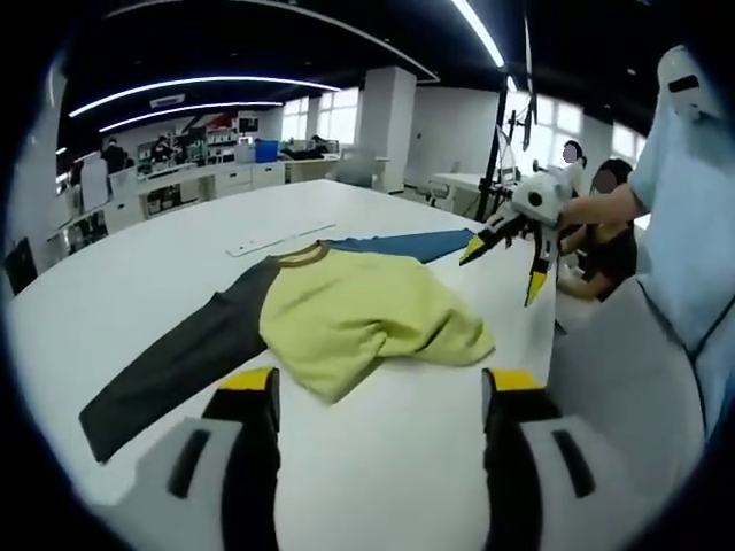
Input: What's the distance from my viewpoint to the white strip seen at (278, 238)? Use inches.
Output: approx. 20.9 in
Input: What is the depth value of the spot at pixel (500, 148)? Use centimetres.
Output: approx. 81.4 cm
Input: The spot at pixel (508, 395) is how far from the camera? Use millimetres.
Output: approx. 79 mm
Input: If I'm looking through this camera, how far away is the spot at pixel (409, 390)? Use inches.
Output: approx. 9.2 in
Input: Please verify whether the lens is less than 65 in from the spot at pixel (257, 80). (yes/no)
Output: no
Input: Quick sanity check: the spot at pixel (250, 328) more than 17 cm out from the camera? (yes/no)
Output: yes
